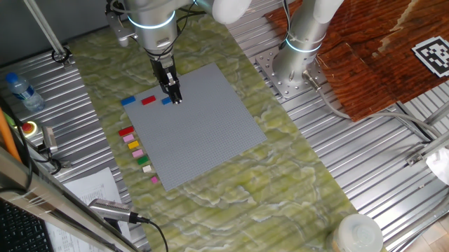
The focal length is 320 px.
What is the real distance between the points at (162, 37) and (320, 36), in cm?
55.3
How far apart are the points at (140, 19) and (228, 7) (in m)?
0.18
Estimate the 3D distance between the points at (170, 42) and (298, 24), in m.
0.46
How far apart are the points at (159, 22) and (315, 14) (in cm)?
48.8
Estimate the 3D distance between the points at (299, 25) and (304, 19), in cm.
3.1
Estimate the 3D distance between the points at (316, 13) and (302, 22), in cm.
6.4
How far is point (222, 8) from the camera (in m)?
0.62
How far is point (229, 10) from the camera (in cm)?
62.7
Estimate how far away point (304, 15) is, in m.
0.97
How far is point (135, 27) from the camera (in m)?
0.70
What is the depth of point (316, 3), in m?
0.89
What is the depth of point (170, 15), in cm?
68.4
